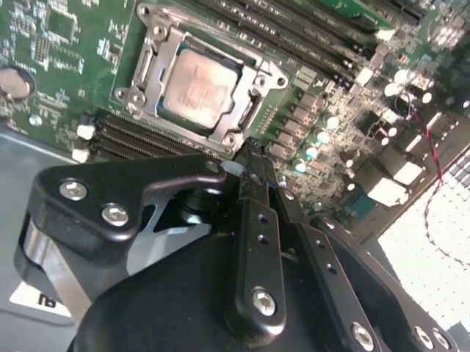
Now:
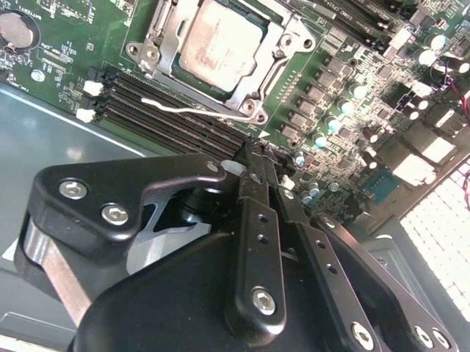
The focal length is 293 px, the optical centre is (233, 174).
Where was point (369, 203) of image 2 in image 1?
[352, 220]
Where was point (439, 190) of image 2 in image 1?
[411, 210]
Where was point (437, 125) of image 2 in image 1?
[407, 149]
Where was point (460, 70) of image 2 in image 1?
[424, 100]
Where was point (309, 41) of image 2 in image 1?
[282, 79]
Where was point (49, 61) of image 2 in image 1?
[45, 107]
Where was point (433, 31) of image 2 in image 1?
[396, 65]
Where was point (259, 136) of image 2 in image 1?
hidden
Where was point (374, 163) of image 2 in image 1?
[352, 185]
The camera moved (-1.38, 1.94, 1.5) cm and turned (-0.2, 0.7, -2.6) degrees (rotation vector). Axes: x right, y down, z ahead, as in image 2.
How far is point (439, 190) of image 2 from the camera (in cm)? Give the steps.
Same point in image 1: (411, 210)
Lens distortion: small
Corrected for the turn = (411, 210) rotated by (0.2, -0.7, 2.6) degrees = (404, 217)
Parallax in x = 404 − 439 = -35 px
Pixels from centre = 404 − 233 = 171 px
Depth = (focal length × move right − pixels from centre × move ahead) ÷ parallax = (293 × (-1.38) − 171 × 1.5) ÷ (-35) = (-404.34 − 256.5) ÷ (-35) = -660.84 ÷ (-35) = 18.9 cm
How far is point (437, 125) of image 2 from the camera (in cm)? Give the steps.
Same point in image 1: (407, 149)
Lens distortion: small
Corrected for the turn = (407, 149) rotated by (0.2, -0.7, 2.6) degrees = (403, 156)
Parallax in x = 403 − 437 = -34 px
Pixels from centre = 403 − 233 = 170 px
Depth = (focal length × move right − pixels from centre × move ahead) ÷ parallax = (293 × (-1.38) − 170 × 1.5) ÷ (-34) = (-404.34 − 255) ÷ (-34) = -659.34 ÷ (-34) = 19.4 cm
